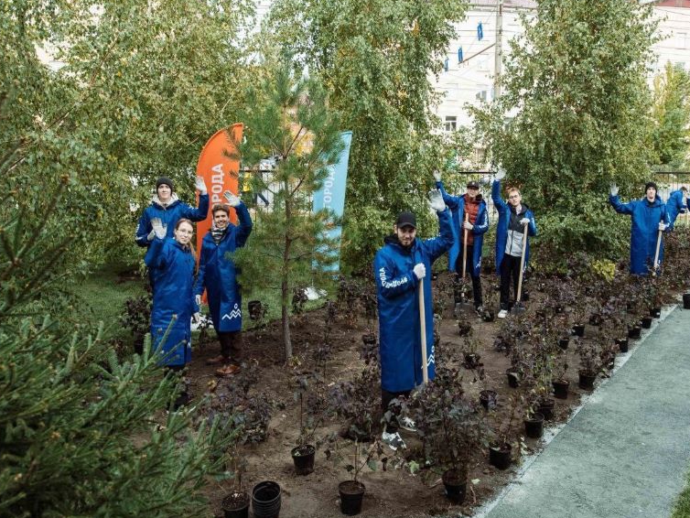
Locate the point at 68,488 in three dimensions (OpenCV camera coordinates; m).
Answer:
(-0.85, 0.70, 1.72)

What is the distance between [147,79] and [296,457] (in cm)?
576

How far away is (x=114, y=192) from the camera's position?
6254 millimetres

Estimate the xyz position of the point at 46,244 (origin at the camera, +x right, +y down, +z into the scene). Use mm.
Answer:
(-2381, -113, 4490)

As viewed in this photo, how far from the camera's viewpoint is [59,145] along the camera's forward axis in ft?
16.0

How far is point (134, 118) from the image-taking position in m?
6.03

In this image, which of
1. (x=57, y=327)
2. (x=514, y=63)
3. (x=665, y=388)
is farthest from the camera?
(x=514, y=63)

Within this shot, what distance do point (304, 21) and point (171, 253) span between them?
6617mm

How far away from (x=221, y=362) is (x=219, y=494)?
9.59ft

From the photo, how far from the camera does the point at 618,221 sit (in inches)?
430

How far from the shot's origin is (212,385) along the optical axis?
4.70m

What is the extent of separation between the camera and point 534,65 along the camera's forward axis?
35.7 feet

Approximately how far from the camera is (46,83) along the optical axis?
205 inches

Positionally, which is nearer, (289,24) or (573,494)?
(573,494)

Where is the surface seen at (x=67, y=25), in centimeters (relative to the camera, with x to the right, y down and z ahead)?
(-268, -226, 545)

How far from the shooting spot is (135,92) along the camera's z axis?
6282mm

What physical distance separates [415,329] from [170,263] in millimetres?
2566

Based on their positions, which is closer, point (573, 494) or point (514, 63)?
point (573, 494)

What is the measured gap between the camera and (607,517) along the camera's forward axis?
392 centimetres

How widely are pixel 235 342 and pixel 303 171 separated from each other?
7.33 feet

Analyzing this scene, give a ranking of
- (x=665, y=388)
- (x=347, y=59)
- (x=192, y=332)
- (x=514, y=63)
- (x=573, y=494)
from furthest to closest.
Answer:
1. (x=514, y=63)
2. (x=347, y=59)
3. (x=192, y=332)
4. (x=665, y=388)
5. (x=573, y=494)

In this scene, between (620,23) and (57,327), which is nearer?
(57,327)

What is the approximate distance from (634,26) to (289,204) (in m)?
8.31
